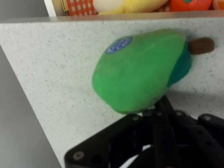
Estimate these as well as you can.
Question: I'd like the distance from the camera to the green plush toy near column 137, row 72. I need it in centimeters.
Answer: around 12.5 cm

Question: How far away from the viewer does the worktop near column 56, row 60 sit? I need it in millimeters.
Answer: around 212 mm

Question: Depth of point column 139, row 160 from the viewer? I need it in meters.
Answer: around 0.085 m

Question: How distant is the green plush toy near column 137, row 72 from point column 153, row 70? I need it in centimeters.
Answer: around 1.2 cm

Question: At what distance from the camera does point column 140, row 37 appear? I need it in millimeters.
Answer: around 136 mm

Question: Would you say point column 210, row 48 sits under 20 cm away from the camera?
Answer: yes

